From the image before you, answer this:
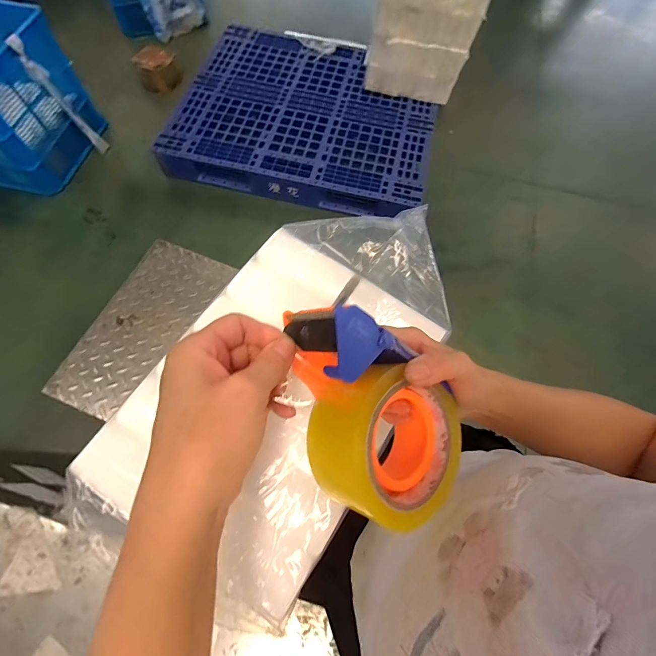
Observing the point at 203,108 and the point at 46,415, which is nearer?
the point at 46,415

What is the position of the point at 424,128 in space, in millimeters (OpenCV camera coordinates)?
(497, -1022, 1721)

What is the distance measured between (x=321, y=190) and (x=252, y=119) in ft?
1.694

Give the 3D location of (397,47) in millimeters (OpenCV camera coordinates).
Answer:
(325, -1316, 1575)

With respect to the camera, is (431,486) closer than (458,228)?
Yes

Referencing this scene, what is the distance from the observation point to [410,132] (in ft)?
5.605

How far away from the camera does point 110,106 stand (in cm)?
169.8

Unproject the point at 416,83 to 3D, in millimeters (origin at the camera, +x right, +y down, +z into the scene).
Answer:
(457, -1264, 1734)

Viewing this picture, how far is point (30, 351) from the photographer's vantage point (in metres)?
1.366

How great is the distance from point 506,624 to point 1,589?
23.28 inches

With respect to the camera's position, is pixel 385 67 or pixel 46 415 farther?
pixel 385 67

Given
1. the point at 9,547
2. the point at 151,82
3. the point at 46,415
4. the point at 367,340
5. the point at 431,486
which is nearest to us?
the point at 367,340

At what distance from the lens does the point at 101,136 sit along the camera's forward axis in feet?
5.358

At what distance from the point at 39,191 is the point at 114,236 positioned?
1.213 ft

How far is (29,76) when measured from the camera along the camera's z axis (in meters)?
1.269

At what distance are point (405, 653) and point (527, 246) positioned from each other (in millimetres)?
1859

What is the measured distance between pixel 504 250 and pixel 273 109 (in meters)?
1.366

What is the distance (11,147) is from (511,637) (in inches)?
75.78

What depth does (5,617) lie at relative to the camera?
1.369 feet

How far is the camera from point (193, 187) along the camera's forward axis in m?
1.640

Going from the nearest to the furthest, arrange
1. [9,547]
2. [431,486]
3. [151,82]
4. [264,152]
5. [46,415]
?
[431,486] → [9,547] → [46,415] → [264,152] → [151,82]

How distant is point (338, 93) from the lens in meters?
1.749

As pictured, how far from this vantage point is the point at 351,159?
5.298 feet
